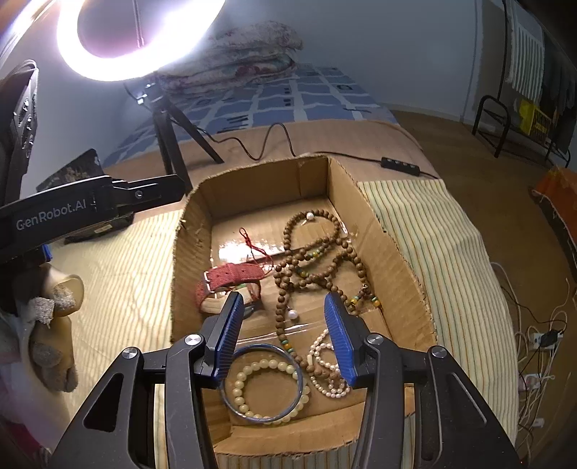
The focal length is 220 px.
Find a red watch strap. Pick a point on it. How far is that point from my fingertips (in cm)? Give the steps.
Where the fingertips would meet: at (285, 301), depth ≈ 12.9 cm
Red watch strap: at (227, 274), depth ≈ 16.5 cm
Forward = object depth − fingertip depth = 16.5 − 12.9 = 3.6 cm
Right of the fingertips ≈ -4.4 cm
Down from the fingertips ≈ -1.1 cm
Total distance = √(forward² + right² + down²) = √(3.6² + (-4.4)² + (-1.1)²) = 5.8 cm
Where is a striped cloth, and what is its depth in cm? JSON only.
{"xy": [433, 233], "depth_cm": 22.6}
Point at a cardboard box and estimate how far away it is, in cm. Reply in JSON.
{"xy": [257, 199], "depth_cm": 27.1}
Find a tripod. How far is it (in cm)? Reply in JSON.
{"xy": [165, 111], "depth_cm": 25.0}
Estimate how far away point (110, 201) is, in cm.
7.5
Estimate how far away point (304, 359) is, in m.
0.166
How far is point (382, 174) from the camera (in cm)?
31.5
